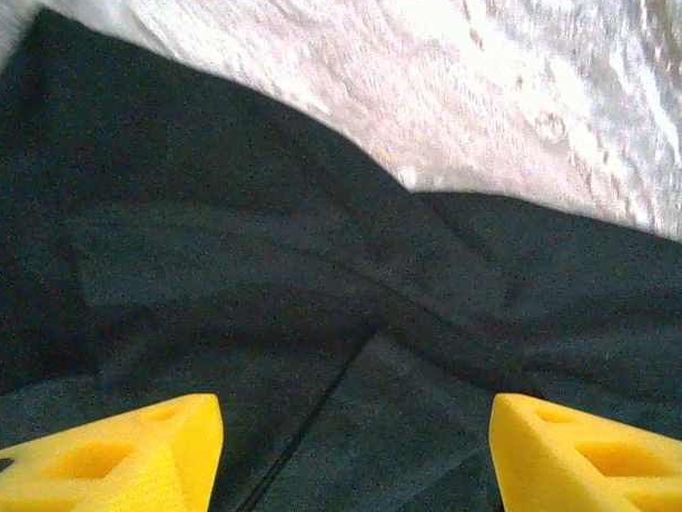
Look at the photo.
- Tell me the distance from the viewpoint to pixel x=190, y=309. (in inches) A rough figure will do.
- I'd estimate 7 inches.
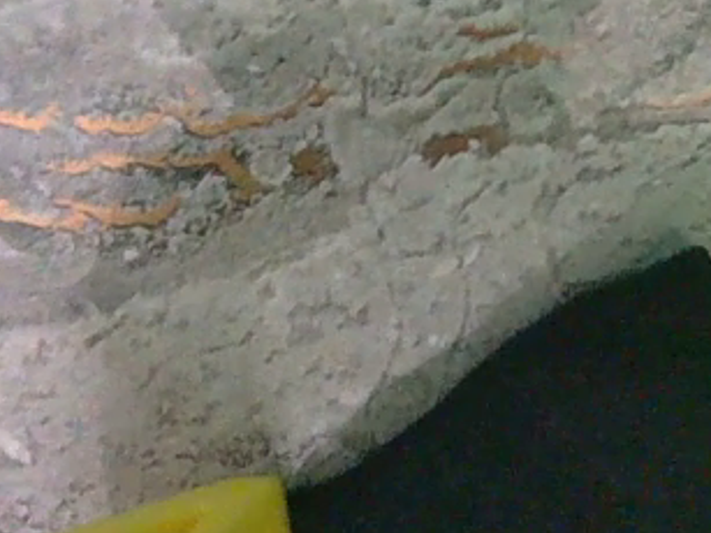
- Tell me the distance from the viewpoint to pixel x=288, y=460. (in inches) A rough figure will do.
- I'd estimate 4 inches.
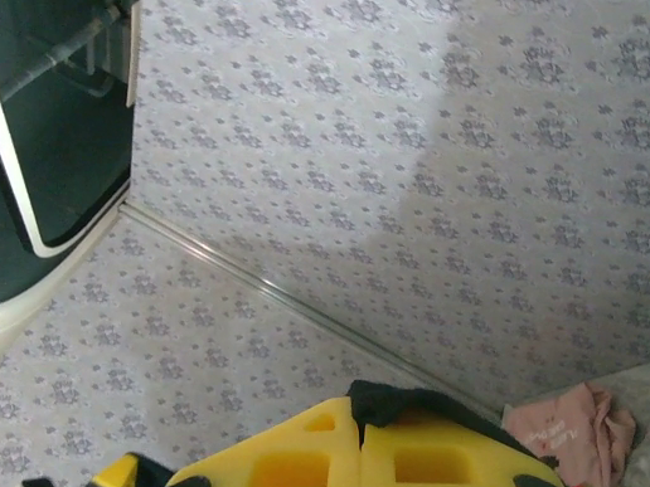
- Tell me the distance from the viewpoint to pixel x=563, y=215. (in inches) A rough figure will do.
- I'd estimate 25 inches.
